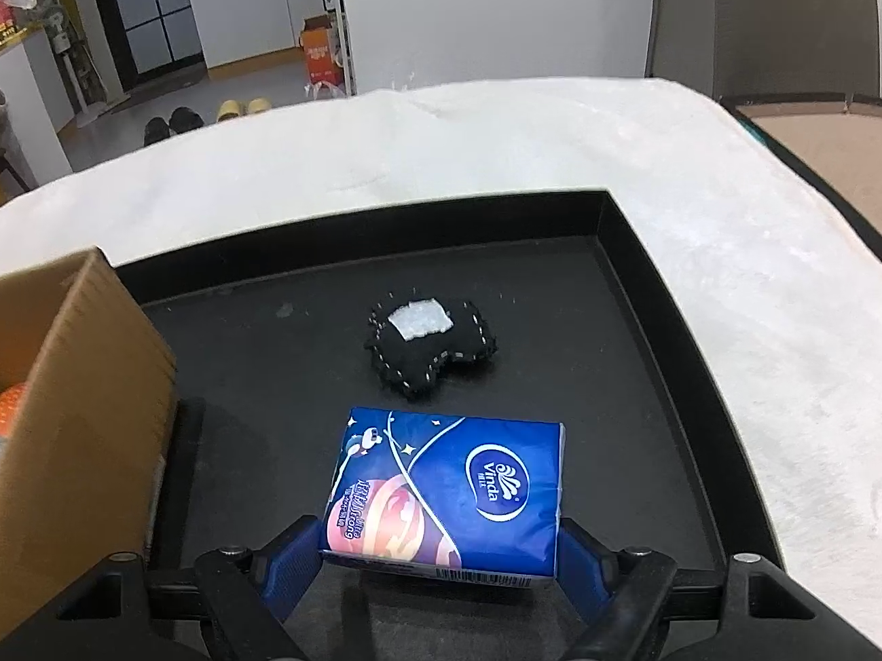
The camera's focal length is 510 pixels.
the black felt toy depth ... 22.6 cm
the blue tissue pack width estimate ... 5.9 cm
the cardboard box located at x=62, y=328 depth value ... 13.6 cm
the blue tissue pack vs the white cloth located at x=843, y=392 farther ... the white cloth
